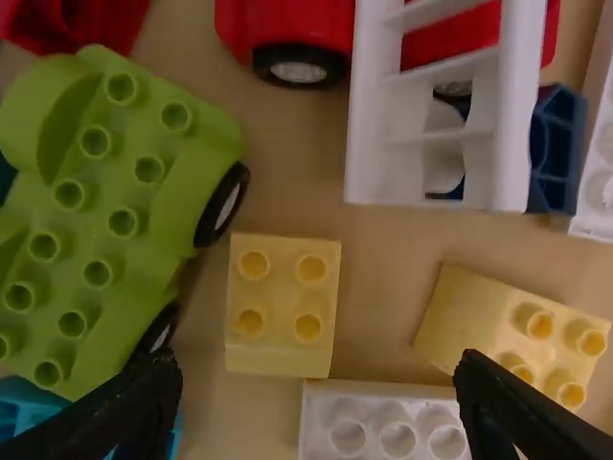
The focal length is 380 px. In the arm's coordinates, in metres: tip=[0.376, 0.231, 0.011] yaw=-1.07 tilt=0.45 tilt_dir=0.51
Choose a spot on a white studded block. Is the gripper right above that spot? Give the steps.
White studded block: pixel (383, 427)
Where the gripper would land: (316, 351)
Error right in the picture ≈ 0.021 m
Error up in the picture ≈ -0.028 m
Picture right, in the arm's axes = (cos(yaw), sin(yaw)) = (cos(-1.07), sin(-1.07)) = (0.480, -0.877)
Picture up, in the arm's axes = (-sin(yaw), cos(yaw)) = (0.877, 0.480)
Move = error right · picture right + error up · picture up = 0.021 · (0.480, -0.877) + (-0.028) · (0.877, 0.480) = (-0.014, -0.032) m
Goal = tip + move = (0.376, 0.231) + (-0.014, -0.032) = (0.362, 0.199) m
Length of the move = √((-0.014)² + (-0.032)²) = 0.035 m
Lined up (within 0.02 m)? 0.035 ≥ 0.02, so no
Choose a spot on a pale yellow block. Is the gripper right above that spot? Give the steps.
Pale yellow block: pixel (283, 306)
Where the gripper would land: (316, 351)
Error right in the picture ≈ -0.010 m
Error up in the picture ≈ 0.013 m
Picture right, in the arm's axes = (cos(yaw), sin(yaw)) = (cos(-1.07), sin(-1.07)) = (0.480, -0.877)
Picture up, in the arm's axes = (-sin(yaw), cos(yaw)) = (0.877, 0.480)
Move = error right · picture right + error up · picture up = -0.010 · (0.480, -0.877) + 0.013 · (0.877, 0.480) = (0.007, 0.015) m
Goal = tip + move = (0.376, 0.231) + (0.007, 0.015) = (0.383, 0.246) m
Length of the move = √(0.007² + 0.015²) = 0.017 m
Lined up (within 0.02 m)? 0.017 < 0.02, so yes
